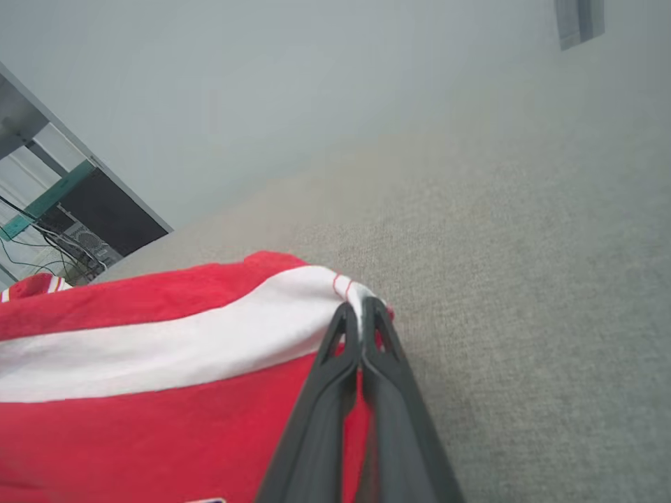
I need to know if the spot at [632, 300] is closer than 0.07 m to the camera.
no

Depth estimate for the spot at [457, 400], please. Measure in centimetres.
approx. 12.6 cm

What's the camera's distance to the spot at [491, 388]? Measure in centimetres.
approx. 12.2 cm

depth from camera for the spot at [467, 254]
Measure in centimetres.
approx. 17.2 cm

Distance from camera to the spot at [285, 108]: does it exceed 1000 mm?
no

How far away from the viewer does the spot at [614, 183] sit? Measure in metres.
approx. 0.158 m

